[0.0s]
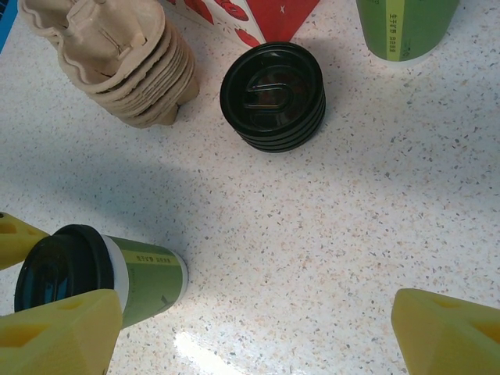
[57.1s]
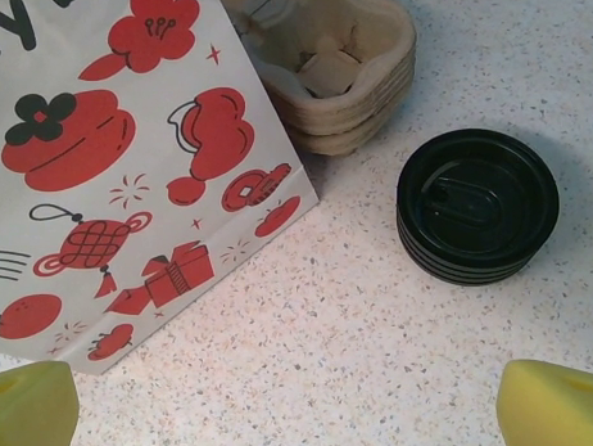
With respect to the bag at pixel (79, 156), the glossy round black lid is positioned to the right in the frame.
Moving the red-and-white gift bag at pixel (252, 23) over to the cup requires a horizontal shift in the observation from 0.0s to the right.
